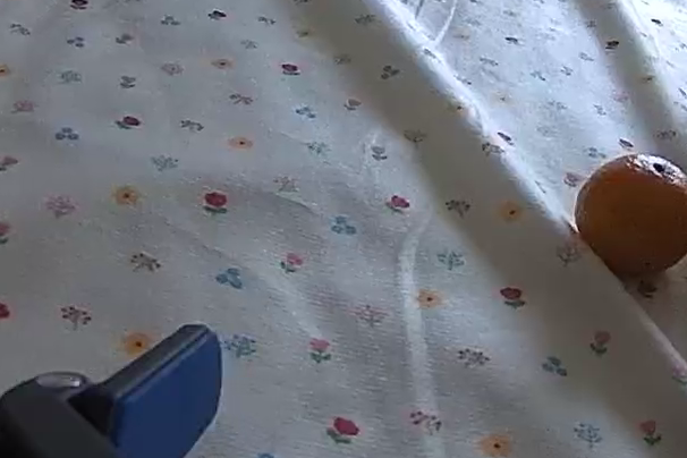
Is the brownish round fruit at x=636, y=205 farther from the right or left edge of the photo? -> left
Reading the photo right to left like a line of Arabic text, do you come to the brownish round fruit at x=636, y=205 before or after the photo's centre? -> before
